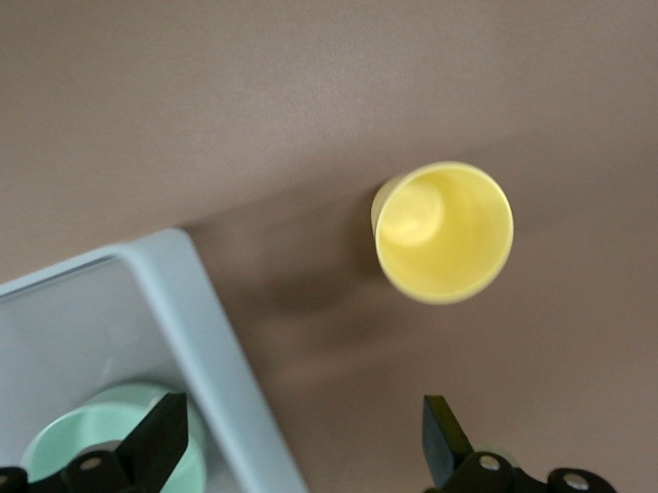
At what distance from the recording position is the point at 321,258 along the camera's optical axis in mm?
306

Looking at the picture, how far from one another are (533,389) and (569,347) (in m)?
0.05

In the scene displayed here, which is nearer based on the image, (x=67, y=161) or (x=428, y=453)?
(x=428, y=453)

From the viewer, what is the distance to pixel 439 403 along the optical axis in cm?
13.9

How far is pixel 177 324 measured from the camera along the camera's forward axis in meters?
0.20

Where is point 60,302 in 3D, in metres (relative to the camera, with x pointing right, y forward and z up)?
(-0.205, 0.298, -0.039)

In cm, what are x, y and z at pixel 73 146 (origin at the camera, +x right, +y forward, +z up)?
(-17.9, 27.3, 7.2)

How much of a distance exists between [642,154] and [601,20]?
4.08 inches

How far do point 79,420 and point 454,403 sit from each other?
306 millimetres

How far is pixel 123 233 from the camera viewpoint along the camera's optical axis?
0.952ft

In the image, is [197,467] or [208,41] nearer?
[208,41]

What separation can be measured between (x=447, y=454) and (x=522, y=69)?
0.890 ft

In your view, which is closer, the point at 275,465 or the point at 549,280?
the point at 275,465

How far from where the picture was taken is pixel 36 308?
29.8 centimetres

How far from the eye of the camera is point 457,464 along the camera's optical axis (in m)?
0.11

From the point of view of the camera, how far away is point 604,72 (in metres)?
0.29

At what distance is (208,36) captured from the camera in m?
0.26
